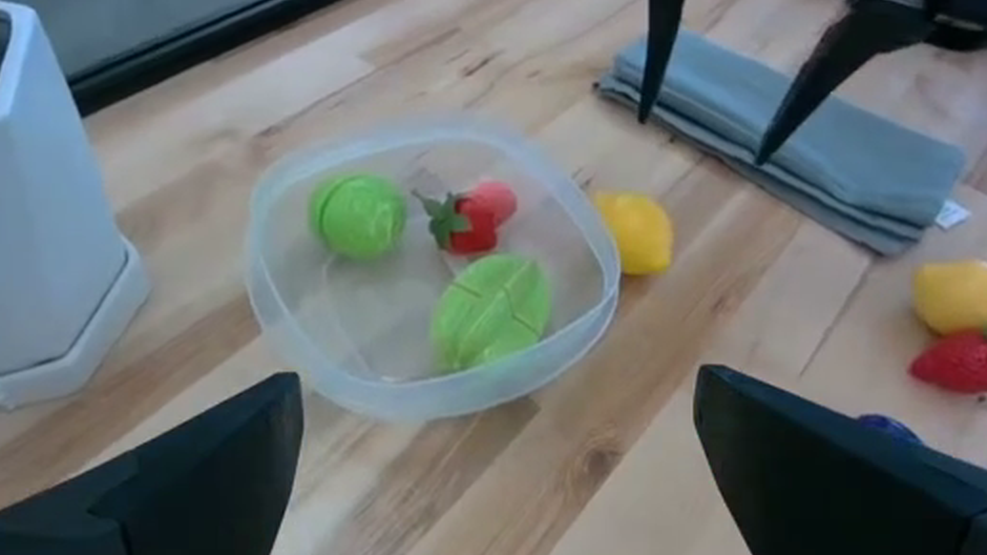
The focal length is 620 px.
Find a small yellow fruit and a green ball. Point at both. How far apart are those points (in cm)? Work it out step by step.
Small yellow fruit: pixel (634, 216), depth ≈ 34.2 cm
Green ball: pixel (359, 206), depth ≈ 32.4 cm
Gap in the image plane ≈ 15.0 cm
Depth gap = 34.2 - 32.4 = 1.8 cm
Straight-line distance = √(gap in the image plane² + depth gap²) = √(15.0² + 1.8²) = 15.1 cm
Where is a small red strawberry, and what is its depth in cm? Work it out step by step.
Location: (957, 365)
Opposite edges: (962, 330), (969, 393)
Apparent span = √((969 - 962)² + (393 - 330)²) = 63 px
Actual span ≈ 3.2 cm
Depth = focal length × actual span / apparent span = 620 × 3.2 / 63 = 31.5 cm
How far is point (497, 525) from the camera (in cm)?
27.0
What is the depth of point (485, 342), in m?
0.282
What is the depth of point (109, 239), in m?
0.299
